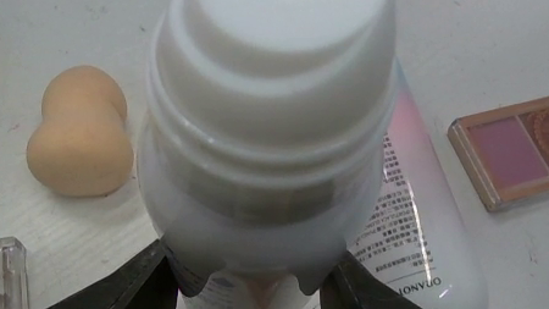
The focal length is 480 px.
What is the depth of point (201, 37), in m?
0.069
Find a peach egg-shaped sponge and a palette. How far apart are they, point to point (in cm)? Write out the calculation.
Peach egg-shaped sponge: at (78, 150), depth ≈ 17.2 cm
Palette: at (521, 150), depth ≈ 22.8 cm
Difference across the image ≈ 19.0 cm
Depth difference = 22.8 - 17.2 = 5.6 cm
Total distance = √(difference across the image² + depth difference²) = √(19.0² + 5.6²) = 19.8 cm
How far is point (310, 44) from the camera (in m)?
0.066
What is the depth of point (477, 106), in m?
0.246
